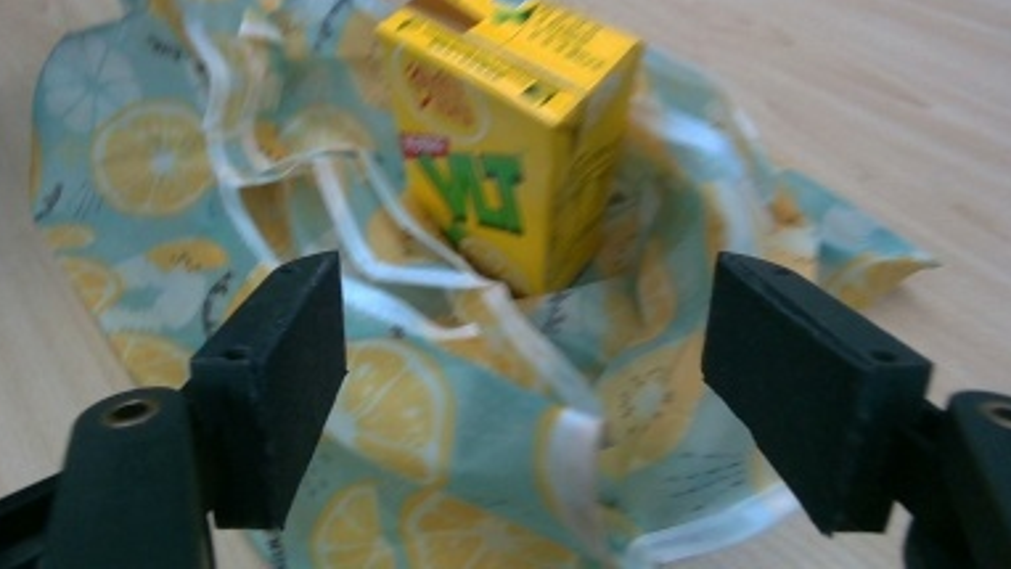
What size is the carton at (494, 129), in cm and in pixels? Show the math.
Actual size ~ 7.8 cm
Endpoints: (387, 83), (611, 180)
Size in pixels = sqrt((611 - 387)**2 + (180 - 83)**2) = 244 px
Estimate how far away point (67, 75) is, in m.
0.243
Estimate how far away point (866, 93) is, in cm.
28.5
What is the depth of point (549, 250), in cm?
18.2
